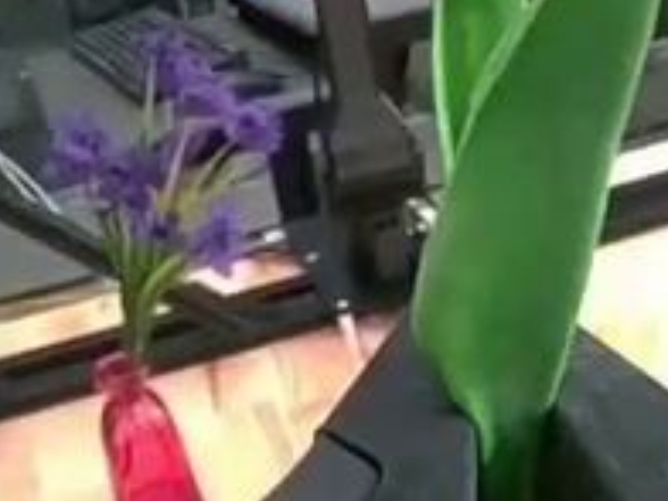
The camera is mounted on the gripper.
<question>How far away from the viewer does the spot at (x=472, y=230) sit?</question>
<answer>87 mm</answer>
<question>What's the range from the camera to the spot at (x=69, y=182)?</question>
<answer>596 mm</answer>
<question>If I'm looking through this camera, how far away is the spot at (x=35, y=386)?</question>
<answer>905 mm</answer>
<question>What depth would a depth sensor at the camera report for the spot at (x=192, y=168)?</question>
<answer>591 mm</answer>
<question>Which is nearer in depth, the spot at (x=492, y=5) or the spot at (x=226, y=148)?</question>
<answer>The spot at (x=492, y=5)</answer>
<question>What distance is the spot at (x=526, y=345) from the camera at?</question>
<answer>90 mm</answer>
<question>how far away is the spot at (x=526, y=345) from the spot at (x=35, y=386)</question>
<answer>858 mm</answer>
